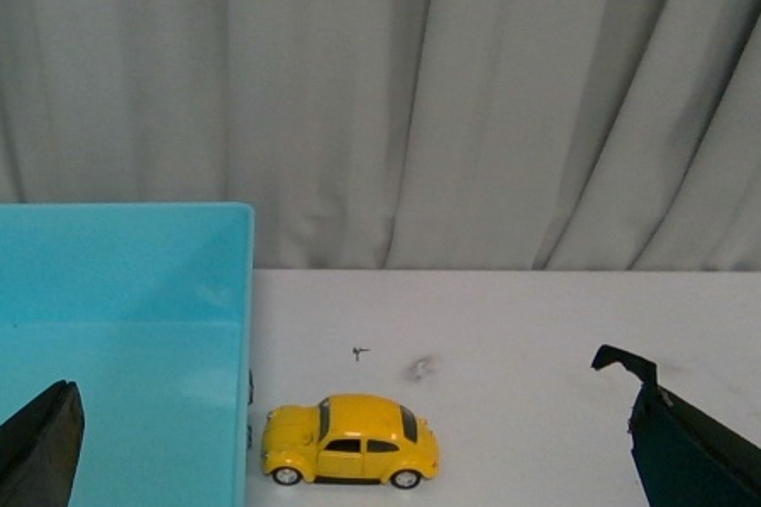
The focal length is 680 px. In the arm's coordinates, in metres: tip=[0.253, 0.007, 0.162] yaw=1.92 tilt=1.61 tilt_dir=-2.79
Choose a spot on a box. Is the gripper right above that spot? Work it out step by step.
Box: at (82, 338)
Spot straight below the gripper: below the image
Gap right in the image ≈ -0.152 m
Gap up in the image ≈ 0.334 m
Image right, in the arm's axes = (cos(yaw), sin(yaw)) = (cos(1.92), sin(1.92)) = (-0.342, 0.940)
Image up, in the arm's axes = (-sin(yaw), cos(yaw)) = (-0.940, -0.342)
Move = gap right × image right + gap up × image up = -0.152 × (-0.342, 0.940) + 0.334 × (-0.940, -0.342) = (-0.262, -0.257) m
New position = tip + move = (0.253, 0.007) + (-0.262, -0.257) = (-0.009, -0.250) m
Length of the move = √((-0.262)² + (-0.257)²) = 0.367 m
Lined up (within 0.02 m)? 0.367 ≥ 0.02, so no
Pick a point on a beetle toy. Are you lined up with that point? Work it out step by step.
Beetle toy: at (349, 443)
Spot straight below the gripper: below the image
Gap right in the image ≈ 0.035 m
Gap up in the image ≈ 0.207 m
Image right, in the arm's axes = (cos(yaw), sin(yaw)) = (cos(1.92), sin(1.92)) = (-0.342, 0.940)
Image up, in the arm's axes = (-sin(yaw), cos(yaw)) = (-0.940, -0.342)
Move = gap right × image right + gap up × image up = 0.035 × (-0.342, 0.940) + 0.207 × (-0.940, -0.342) = (-0.207, -0.038) m
New position = tip + move = (0.253, 0.007) + (-0.207, -0.038) = (0.046, -0.031) m
Length of the move = √((-0.207)² + (-0.038)²) = 0.210 m
Lined up (within 0.02 m)? 0.210 ≥ 0.02, so no
